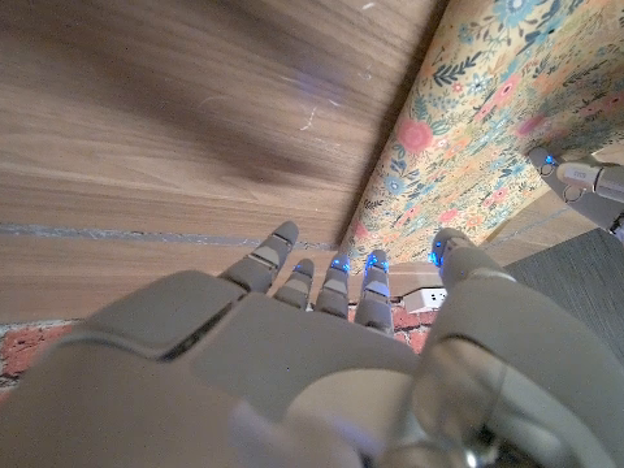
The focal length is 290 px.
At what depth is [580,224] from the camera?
46.5 centimetres

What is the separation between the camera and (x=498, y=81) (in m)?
0.15

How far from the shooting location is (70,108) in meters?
0.17

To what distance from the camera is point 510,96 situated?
170 mm

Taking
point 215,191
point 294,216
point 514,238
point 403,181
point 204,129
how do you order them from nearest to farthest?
point 204,129, point 403,181, point 215,191, point 294,216, point 514,238

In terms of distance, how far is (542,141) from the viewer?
22.0 cm

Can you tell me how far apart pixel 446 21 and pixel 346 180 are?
131 mm

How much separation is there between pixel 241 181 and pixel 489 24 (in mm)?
180

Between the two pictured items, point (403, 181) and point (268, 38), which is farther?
point (403, 181)

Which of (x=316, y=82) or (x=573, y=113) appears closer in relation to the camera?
(x=316, y=82)

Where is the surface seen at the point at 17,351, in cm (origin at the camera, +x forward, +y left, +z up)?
(42.9, 36.7, -14.0)

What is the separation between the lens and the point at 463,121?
169mm

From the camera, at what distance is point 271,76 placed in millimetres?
159

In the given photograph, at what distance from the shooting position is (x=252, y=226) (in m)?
0.30

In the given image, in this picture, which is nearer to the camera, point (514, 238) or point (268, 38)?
point (268, 38)

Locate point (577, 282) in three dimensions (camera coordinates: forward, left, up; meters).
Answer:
(1.336, -1.424, -0.241)

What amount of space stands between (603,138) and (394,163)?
20.0cm

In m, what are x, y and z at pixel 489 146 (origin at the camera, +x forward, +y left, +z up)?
(0.211, -0.141, 0.064)

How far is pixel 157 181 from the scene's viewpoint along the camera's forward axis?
223 mm

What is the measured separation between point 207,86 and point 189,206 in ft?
0.37

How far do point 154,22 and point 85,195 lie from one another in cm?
14.1

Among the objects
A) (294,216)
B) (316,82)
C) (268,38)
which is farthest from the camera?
(294,216)

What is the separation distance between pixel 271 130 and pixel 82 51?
3.43 inches
